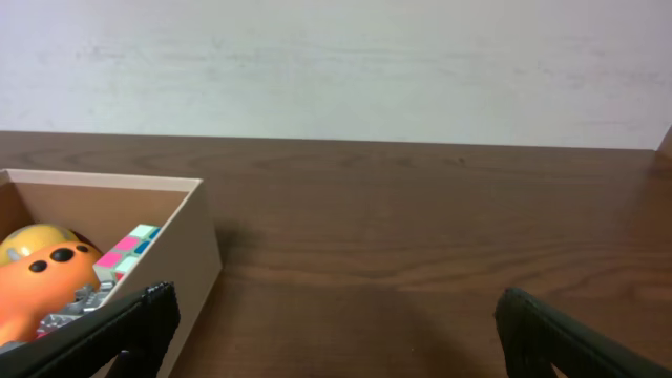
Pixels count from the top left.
Tell me whether the orange-yellow toy at pixel (x=40, y=278) is left or right of the end effector.
Answer: left
Would a 6.5 centimetres advance of the TCP along its approach vector fall short of the orange-yellow toy at pixel (x=40, y=278)? Answer yes or no.
Answer: yes
